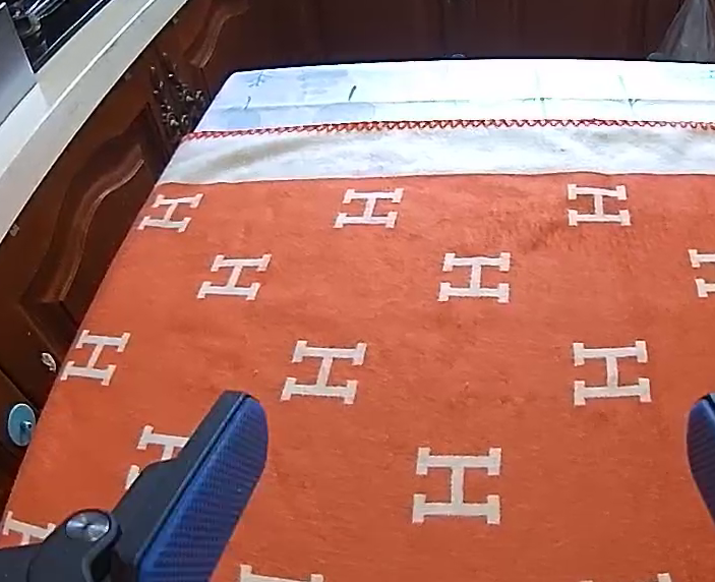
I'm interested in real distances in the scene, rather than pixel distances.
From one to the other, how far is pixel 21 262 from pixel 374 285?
315 mm

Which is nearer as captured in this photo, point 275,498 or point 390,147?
point 275,498

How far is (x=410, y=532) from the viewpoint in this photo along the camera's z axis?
0.313 meters

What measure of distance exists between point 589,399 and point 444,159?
0.247 m

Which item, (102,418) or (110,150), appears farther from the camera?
(110,150)

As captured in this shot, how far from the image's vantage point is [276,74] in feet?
2.155

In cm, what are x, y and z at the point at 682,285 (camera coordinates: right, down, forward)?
(21.6, 0.0, 37.8)

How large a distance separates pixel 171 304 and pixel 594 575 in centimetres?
33.3

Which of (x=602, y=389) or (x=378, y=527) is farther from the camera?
(x=602, y=389)

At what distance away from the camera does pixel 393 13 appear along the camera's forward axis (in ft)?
3.316

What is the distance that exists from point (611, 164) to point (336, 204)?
0.739 ft

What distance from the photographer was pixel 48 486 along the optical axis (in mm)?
363

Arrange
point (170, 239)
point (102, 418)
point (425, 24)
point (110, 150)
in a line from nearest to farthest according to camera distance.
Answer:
point (102, 418) < point (170, 239) < point (110, 150) < point (425, 24)

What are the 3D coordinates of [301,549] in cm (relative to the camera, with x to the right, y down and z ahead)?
(-3.4, 13.9, 31.6)

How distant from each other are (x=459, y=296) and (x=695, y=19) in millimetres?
828

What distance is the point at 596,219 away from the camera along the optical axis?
1.416ft

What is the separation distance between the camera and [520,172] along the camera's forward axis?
0.480m

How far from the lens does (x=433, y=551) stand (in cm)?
30.2

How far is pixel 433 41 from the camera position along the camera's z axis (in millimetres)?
1038

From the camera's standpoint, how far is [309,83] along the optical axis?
0.630 metres

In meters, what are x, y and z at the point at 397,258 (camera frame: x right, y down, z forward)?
(0.028, -0.023, 0.441)

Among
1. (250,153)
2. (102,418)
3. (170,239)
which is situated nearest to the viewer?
(102,418)

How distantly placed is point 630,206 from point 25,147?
0.491 m
